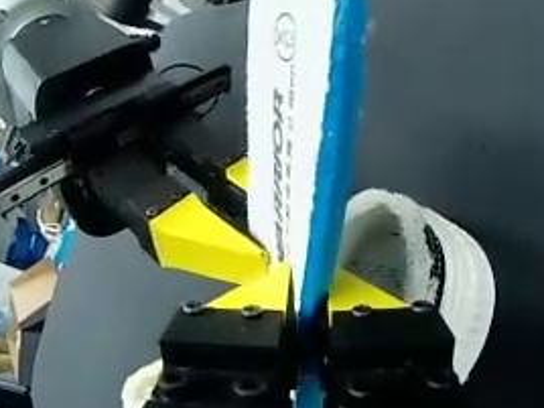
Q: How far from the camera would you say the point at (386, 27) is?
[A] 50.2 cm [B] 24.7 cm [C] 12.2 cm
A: B
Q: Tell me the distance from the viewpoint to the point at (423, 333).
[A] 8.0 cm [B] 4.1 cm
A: A
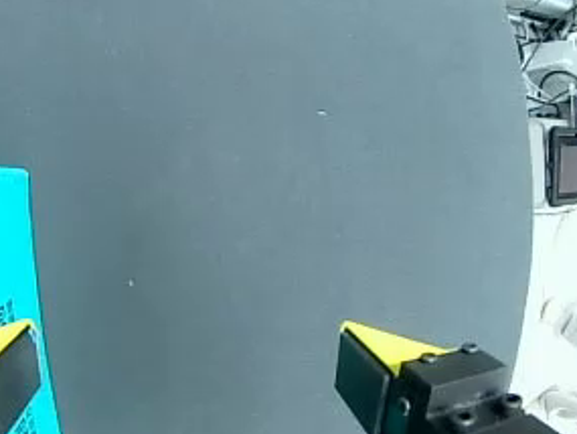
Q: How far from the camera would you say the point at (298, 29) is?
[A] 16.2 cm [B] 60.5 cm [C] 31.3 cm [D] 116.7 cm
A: C
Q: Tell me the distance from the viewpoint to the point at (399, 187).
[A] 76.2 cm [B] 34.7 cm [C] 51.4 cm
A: B
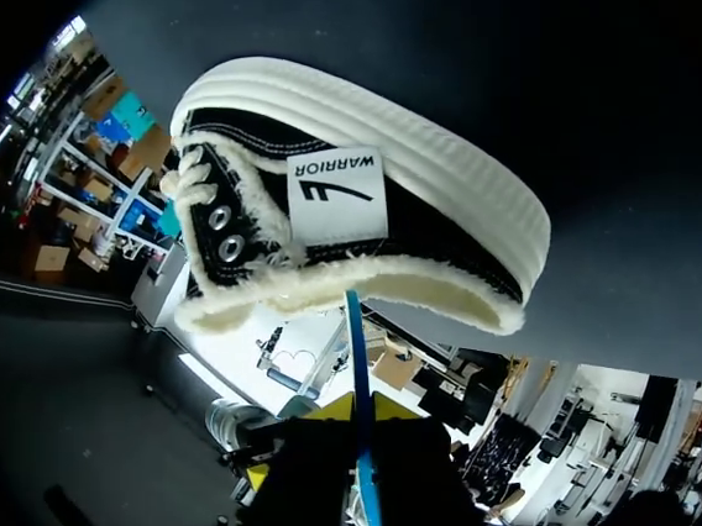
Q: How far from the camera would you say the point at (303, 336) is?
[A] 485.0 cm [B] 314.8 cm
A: B
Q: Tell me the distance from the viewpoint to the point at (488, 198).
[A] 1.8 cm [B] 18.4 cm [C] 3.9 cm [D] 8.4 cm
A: D
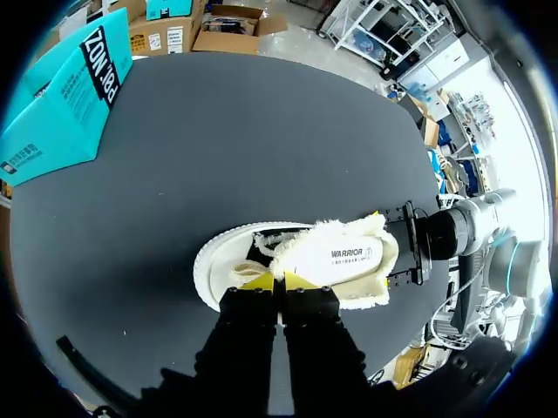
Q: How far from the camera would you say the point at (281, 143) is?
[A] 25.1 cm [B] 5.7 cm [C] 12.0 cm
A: A
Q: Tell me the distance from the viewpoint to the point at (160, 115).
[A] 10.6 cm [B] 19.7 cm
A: B
